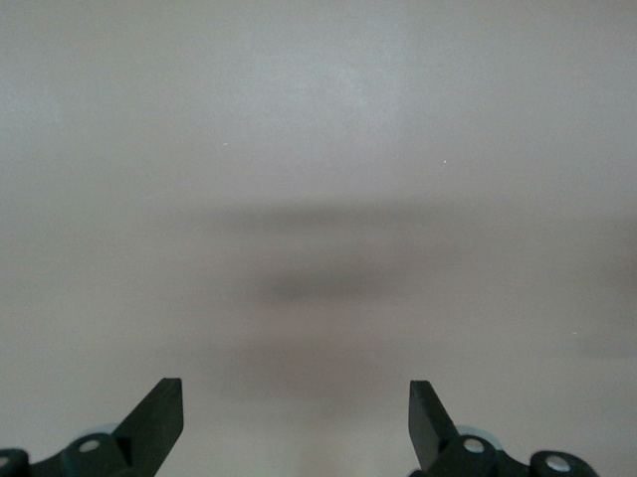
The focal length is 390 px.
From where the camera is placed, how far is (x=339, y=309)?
1.754 feet

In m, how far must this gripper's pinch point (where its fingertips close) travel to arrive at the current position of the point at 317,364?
0.41

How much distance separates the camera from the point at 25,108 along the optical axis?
0.48m

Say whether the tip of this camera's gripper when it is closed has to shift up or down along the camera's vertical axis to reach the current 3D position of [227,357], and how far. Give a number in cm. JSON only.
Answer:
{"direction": "down", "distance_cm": 10.4}

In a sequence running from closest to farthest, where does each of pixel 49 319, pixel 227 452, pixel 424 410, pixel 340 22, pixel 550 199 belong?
pixel 424 410 → pixel 340 22 → pixel 550 199 → pixel 49 319 → pixel 227 452

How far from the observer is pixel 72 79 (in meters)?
0.47

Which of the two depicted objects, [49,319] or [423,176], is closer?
[423,176]

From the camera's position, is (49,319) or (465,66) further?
(49,319)

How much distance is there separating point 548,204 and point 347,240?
0.862 feet

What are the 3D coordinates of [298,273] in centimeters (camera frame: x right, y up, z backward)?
(-3.2, -4.2, -52.3)

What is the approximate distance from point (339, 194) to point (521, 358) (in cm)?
35.0

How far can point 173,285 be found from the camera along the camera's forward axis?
53.2 cm

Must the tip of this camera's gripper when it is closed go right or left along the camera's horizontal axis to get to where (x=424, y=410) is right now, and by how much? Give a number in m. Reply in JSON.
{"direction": "right", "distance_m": 0.044}

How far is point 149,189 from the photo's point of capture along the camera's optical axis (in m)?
0.50

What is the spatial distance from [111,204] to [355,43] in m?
0.37

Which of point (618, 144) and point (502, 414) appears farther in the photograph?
point (502, 414)

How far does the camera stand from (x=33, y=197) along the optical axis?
0.51m

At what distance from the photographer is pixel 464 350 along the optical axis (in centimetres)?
54.6

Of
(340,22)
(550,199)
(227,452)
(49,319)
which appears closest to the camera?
(340,22)

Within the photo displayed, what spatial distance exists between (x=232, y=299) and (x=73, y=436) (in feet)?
1.15

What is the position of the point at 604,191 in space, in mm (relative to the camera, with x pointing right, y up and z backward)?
(361, 66, -487)

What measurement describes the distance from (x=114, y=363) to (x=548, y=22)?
72.3 centimetres

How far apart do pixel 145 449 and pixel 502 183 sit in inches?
19.13

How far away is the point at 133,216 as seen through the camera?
0.51 metres

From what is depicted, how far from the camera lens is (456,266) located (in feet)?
1.69

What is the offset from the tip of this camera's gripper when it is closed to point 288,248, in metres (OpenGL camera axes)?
(-0.034, 0.054, -0.351)

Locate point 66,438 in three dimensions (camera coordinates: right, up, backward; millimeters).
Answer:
(-399, -306, -597)
